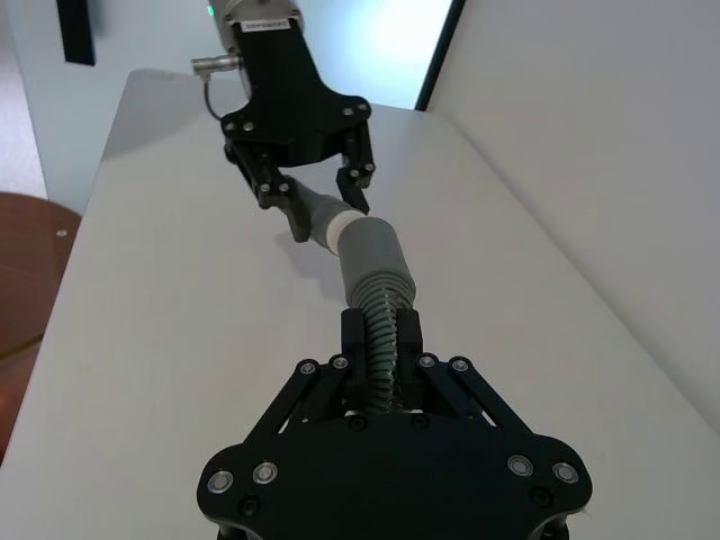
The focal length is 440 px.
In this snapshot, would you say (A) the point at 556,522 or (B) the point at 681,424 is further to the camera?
(B) the point at 681,424

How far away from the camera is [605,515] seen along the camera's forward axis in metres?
0.32

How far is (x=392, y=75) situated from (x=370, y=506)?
1.37 metres

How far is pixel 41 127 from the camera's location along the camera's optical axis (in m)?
1.38

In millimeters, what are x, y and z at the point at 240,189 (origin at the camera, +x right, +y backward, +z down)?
(-146, -529, -96)

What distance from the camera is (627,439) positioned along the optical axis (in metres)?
0.38

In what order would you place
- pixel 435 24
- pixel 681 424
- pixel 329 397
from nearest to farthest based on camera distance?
pixel 329 397, pixel 681 424, pixel 435 24

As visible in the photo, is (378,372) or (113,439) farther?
(113,439)

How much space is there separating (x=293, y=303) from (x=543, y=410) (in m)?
0.24

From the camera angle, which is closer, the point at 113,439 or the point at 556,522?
the point at 556,522

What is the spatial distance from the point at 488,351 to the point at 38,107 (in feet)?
5.09

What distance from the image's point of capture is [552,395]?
1.314ft

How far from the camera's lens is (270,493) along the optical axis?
4.02 inches

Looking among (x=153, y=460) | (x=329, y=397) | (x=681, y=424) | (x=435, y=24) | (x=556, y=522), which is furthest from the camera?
(x=435, y=24)

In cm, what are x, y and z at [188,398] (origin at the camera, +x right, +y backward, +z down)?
(-12.4, -31.5, 9.2)

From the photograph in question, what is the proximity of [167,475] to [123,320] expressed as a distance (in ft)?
0.48

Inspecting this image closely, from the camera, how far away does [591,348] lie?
452mm

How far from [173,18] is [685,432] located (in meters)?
1.36

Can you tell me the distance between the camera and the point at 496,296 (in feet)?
1.61

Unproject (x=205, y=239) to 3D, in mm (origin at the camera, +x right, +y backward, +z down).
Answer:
(-160, -451, -31)

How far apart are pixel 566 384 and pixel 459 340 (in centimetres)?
10.5

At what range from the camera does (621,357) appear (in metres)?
0.45

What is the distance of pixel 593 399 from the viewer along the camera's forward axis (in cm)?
40.2
